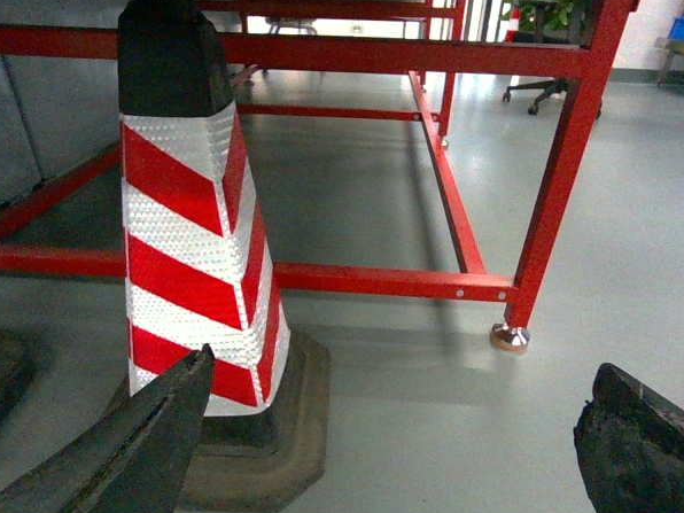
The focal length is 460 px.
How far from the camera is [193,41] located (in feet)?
1.54

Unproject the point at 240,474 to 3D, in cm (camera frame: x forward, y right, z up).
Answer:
(66.1, -14.6, -31.5)

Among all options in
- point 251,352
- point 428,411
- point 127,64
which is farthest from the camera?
point 428,411

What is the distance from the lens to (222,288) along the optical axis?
1.877 ft

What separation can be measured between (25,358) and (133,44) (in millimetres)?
630

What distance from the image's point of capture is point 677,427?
74 mm

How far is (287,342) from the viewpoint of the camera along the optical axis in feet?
2.54

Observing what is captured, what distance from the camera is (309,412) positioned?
2.490 ft

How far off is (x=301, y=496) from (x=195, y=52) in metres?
0.60

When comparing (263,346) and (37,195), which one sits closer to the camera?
(263,346)

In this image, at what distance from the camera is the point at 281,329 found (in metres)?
0.76

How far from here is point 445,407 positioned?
32.20 inches

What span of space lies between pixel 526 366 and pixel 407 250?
0.47 metres

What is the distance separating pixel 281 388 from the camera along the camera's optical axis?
74.3cm

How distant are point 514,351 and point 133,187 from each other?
0.78m

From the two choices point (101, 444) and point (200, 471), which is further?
point (200, 471)

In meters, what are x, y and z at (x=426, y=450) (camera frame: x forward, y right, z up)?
(0.741, 0.136, -0.314)
